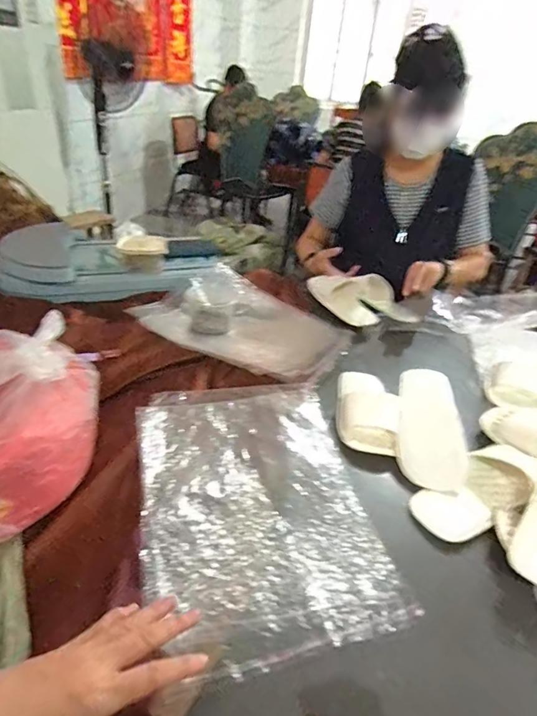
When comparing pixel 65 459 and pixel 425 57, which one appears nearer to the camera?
pixel 65 459

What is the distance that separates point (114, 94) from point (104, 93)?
45 millimetres

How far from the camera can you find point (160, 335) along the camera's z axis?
88.5 centimetres

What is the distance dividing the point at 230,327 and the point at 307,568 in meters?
0.549

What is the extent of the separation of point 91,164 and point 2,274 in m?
1.687

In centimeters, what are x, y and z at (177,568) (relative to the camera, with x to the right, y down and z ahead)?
(-10.5, 24.2, 51.0)

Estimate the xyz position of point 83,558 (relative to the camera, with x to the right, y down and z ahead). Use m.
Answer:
(-0.212, 0.230, 0.507)

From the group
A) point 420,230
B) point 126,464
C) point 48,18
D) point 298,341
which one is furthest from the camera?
point 48,18

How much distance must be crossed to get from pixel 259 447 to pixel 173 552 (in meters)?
0.204

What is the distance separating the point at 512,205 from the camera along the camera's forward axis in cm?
206.4

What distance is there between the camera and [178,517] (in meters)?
0.555

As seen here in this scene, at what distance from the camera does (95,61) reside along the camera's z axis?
1.987 m

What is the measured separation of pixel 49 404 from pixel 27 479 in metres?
0.089

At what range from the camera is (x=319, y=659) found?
460 millimetres

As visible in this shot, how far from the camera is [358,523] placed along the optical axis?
596 millimetres

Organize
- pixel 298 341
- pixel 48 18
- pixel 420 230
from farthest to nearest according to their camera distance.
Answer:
pixel 48 18 → pixel 420 230 → pixel 298 341

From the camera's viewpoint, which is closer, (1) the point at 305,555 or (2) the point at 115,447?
(1) the point at 305,555

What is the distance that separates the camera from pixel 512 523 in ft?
1.925

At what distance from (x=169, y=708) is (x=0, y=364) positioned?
0.444 m

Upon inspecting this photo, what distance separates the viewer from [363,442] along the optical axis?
0.706 metres

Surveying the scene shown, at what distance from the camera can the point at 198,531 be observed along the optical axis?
548mm

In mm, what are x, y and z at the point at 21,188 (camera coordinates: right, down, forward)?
(-645, -442, 1155)

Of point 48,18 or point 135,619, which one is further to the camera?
point 48,18
